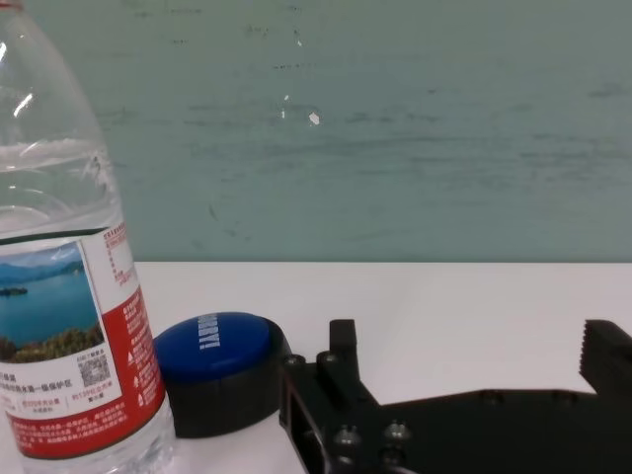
Operator: Find the depth of the spot at (589, 254).
Robot: 462 mm
Operator: Tell me which of the spot at (473, 446) and the spot at (27, 215) is more distant from the lens.
Robot: the spot at (27, 215)
Operator: How much more remote from the camera is the spot at (433, 66) than the spot at (578, 316)?
Robot: 61 mm
Operator: Measure how much further back the spot at (541, 107) is relative to the spot at (13, 141).
Robot: 229 mm
